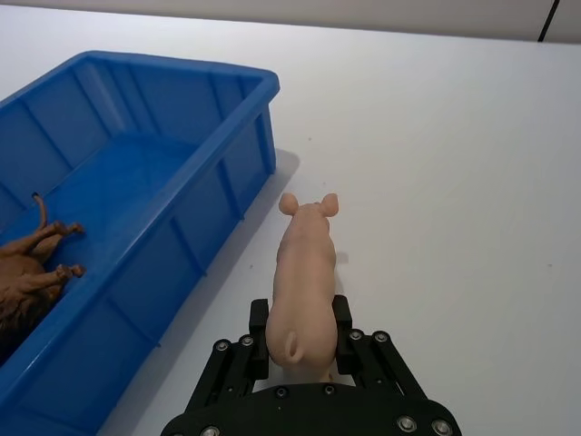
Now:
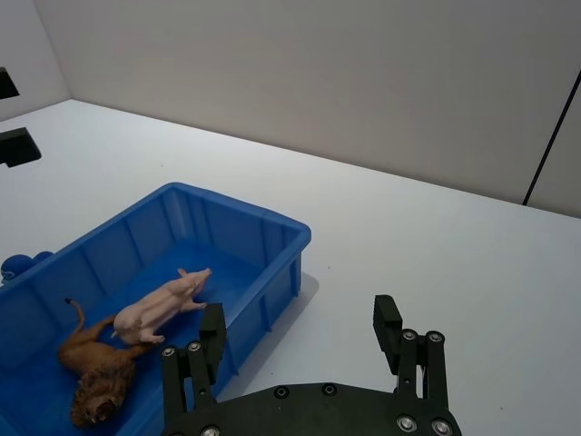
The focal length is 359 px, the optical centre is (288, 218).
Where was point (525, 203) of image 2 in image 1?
[541, 39]
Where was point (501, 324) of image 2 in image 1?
[534, 172]
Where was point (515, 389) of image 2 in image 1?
[563, 241]
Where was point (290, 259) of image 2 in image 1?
[252, 112]
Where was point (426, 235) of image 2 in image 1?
[426, 89]
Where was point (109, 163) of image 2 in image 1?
[22, 66]
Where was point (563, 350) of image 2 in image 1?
out of view
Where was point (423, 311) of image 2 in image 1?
[435, 171]
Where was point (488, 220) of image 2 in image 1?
[501, 63]
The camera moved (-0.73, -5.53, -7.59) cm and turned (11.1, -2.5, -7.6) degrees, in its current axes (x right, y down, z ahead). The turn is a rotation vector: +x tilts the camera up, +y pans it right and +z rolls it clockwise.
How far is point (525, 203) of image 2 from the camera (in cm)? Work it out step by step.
In image 1: (541, 39)
Lens distortion: small
With the camera's turn undone = (541, 39) rotated by (-11.1, 2.5, 7.6) degrees = (564, 148)
Disparity in y = 148 - 203 = -55 px
Pixels from centre = 148 - 218 = -70 px
Depth = (focal length × move down - pixels from centre × move ahead) / disparity = (359 × (-5.53) - (-70) × (-7.59)) / (-55) = (-1985.27 - 531.3) / (-55) = -2516.57 / (-55) = 45.8 cm
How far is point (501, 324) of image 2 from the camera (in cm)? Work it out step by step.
In image 1: (534, 172)
Lens distortion: small
With the camera's turn undone = (534, 172) rotated by (-11.1, 2.5, 7.6) degrees = (558, 276)
Disparity in x = 558 - 501 = 57 px
Pixels from centre = 558 - 288 = 270 px
Depth = (focal length × move right - pixels from centre × move ahead) / disparity = (359 × (-0.73) - 270 × (-7.59)) / 57 = (-262.07 - (-2049.3)) / 57 = 1787.23 / 57 = 31.4 cm
